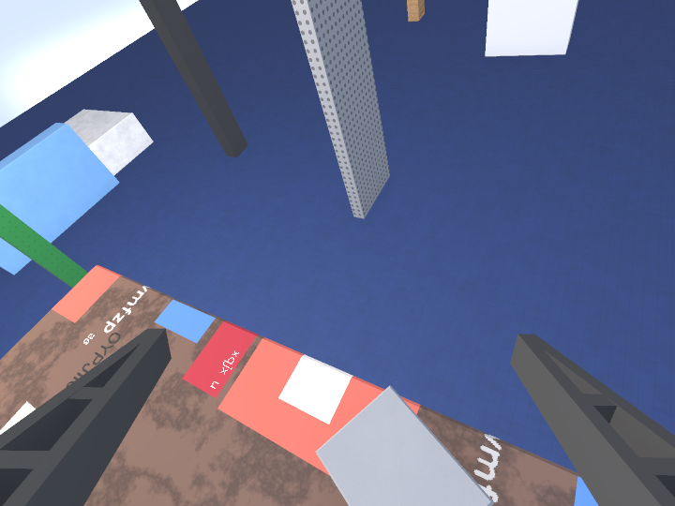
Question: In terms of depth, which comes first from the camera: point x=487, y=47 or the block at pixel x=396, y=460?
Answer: The block at pixel x=396, y=460

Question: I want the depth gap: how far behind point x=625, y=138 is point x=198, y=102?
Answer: 1.3 feet

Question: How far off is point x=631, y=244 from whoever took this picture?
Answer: 3.7 feet

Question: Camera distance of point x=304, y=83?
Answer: 8.0 feet

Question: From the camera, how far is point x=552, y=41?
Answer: 6.2 feet

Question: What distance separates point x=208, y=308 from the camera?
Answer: 4.6 feet

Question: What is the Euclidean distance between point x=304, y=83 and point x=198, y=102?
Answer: 2.8 feet

